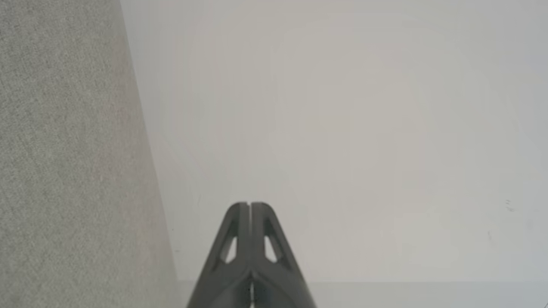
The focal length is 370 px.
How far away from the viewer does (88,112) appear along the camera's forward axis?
0.841 ft

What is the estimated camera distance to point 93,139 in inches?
10.31

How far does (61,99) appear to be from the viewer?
0.222 m

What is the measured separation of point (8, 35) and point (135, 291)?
24.1cm

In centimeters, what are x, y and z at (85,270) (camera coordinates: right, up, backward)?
(-13.0, -8.0, -24.6)

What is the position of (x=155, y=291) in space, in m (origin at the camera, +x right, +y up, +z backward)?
(-0.125, -0.144, -0.381)

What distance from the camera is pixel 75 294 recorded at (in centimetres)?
23.5

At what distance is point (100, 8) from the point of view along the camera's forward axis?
0.918 feet

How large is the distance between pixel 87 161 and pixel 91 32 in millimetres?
97

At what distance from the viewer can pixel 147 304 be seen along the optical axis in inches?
14.00

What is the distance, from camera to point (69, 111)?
23.0 centimetres

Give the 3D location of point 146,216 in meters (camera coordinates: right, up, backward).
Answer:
(-0.129, -0.062, -0.364)

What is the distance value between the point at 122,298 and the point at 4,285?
0.136 metres

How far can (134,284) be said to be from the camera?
326 millimetres

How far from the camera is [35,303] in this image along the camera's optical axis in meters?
0.197
